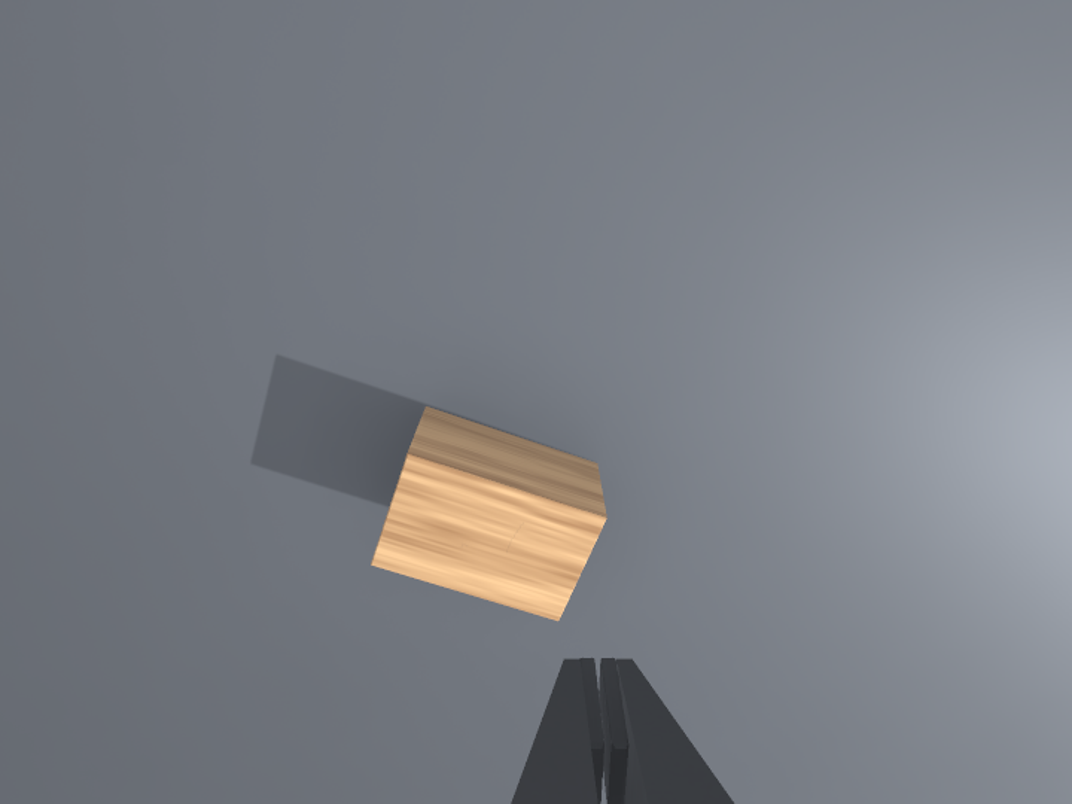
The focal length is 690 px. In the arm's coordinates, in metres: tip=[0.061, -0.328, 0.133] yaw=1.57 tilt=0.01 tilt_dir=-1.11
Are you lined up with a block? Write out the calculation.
Block: pixel (492, 515)
Going straight down, the gripper lands at: (565, 390)
Offset right in the image ≈ -0.021 m
Offset up in the image ≈ -0.025 m
Image right, in the arm's axes = (cos(yaw), sin(yaw)) = (cos(1.57), sin(1.57)) = (0.001, 1.000)
Image up, in the arm's axes = (-sin(yaw), cos(yaw)) = (-1.000, 0.001)
Move = offset right × image right + offset up × image up = -0.021 × (0.001, 1.000) + (-0.025) × (-1.000, 0.001) = (0.025, -0.021) m
New position = tip + move = (0.061, -0.328) + (0.025, -0.021) = (0.086, -0.349) m
Length of the move = √(0.025² + (-0.021)²) = 0.033 m
Lined up (within 0.02 m)? 0.033 ≥ 0.02, so no
